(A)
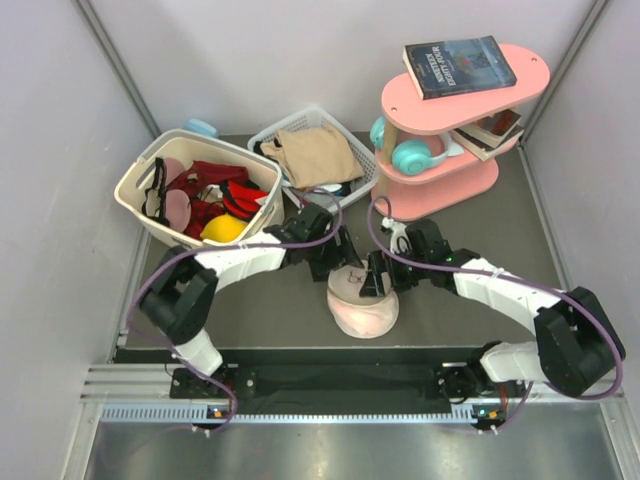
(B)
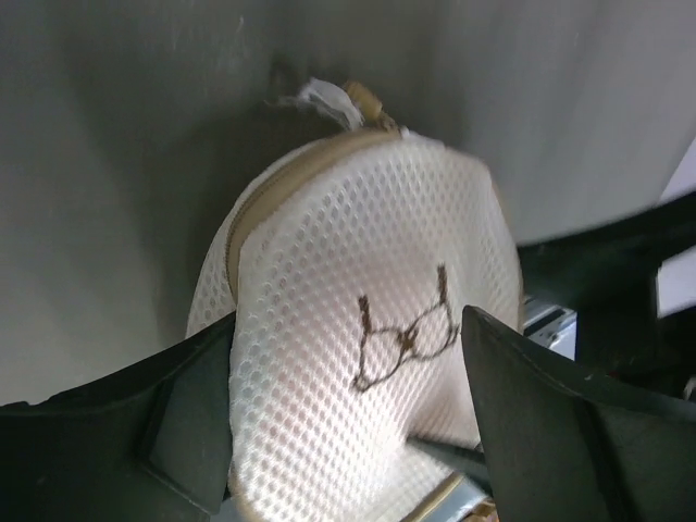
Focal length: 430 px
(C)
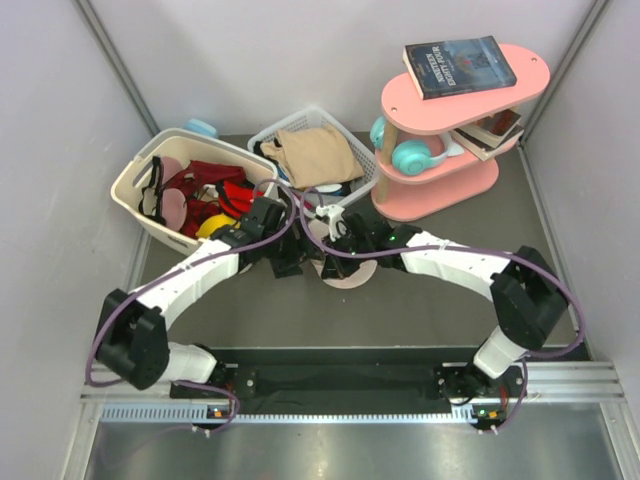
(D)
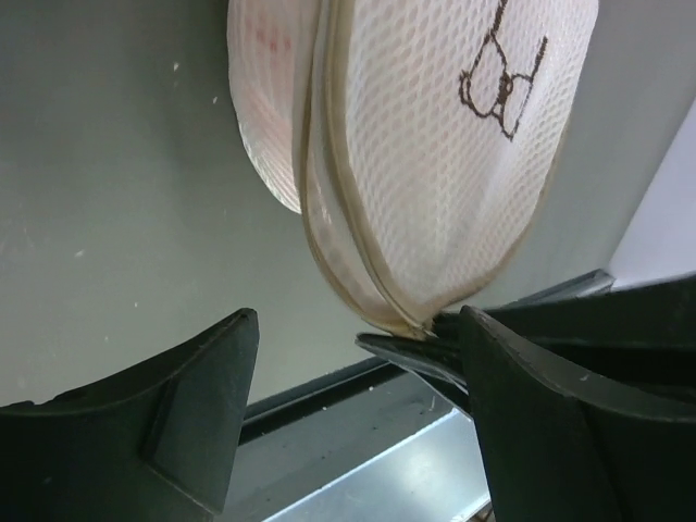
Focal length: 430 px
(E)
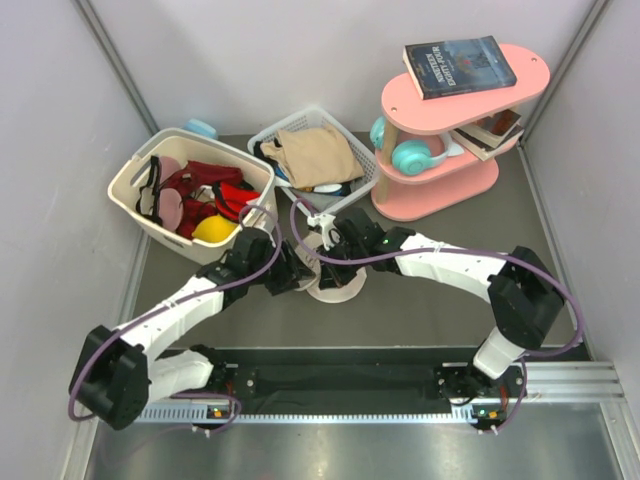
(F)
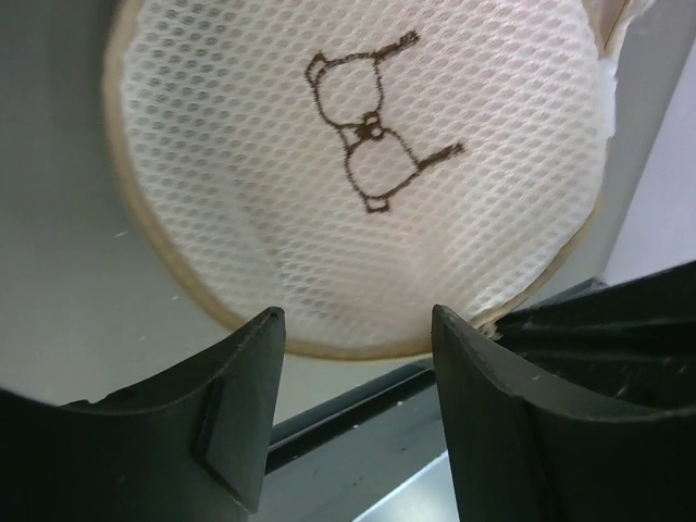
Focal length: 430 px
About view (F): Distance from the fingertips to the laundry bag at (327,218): 3.6cm.
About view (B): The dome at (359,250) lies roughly 2.3cm from the fingertips.
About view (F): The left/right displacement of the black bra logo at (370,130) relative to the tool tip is 0.4cm to the right.
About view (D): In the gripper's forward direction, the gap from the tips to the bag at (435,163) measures 3.2cm.
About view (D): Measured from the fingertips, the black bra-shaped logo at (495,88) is 9.1cm away.
